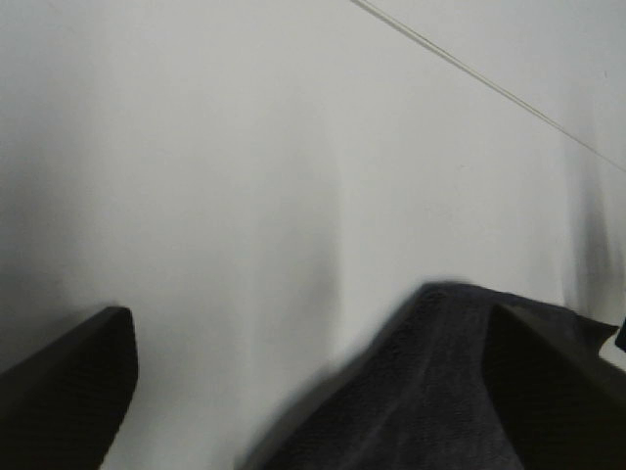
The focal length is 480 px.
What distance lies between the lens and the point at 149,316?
0.446ft

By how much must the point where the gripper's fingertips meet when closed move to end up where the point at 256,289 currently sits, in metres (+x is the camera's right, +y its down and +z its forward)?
(-0.018, -0.006, 0.042)

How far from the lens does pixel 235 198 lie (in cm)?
16.2

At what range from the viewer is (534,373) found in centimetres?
9.9

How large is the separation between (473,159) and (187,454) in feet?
0.71

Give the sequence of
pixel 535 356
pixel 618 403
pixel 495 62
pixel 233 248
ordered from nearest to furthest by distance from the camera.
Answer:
pixel 618 403 < pixel 535 356 < pixel 233 248 < pixel 495 62

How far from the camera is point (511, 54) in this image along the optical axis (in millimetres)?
337

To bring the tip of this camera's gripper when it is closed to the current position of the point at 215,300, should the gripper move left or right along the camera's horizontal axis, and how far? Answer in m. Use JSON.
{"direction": "left", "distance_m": 0.030}

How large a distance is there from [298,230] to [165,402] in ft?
0.24

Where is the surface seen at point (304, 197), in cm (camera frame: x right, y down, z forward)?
(-0.2, -0.6, 18.4)

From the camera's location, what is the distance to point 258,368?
15.8 centimetres

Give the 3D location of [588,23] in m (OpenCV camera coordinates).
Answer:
(0.272, -0.187, 0.478)

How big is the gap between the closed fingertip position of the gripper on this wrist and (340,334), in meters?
0.07

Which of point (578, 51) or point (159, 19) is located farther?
point (578, 51)

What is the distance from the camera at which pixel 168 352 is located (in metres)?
0.14

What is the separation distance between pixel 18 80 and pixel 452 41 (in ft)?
0.77

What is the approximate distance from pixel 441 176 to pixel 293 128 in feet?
0.33

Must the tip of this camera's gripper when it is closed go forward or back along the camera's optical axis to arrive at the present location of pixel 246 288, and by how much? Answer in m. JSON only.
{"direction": "forward", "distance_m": 0.039}

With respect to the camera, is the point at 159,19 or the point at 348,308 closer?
the point at 159,19

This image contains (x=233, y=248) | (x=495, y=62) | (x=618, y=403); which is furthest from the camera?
(x=495, y=62)

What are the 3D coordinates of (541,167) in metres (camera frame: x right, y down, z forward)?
(0.163, -0.032, 0.345)

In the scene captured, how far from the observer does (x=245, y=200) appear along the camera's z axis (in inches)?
6.48

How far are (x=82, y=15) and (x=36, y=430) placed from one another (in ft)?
0.36

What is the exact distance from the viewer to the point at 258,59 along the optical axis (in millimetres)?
179

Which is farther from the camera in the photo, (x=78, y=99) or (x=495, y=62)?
(x=495, y=62)

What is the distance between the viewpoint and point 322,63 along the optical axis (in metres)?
0.20

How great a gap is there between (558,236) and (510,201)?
0.07 metres
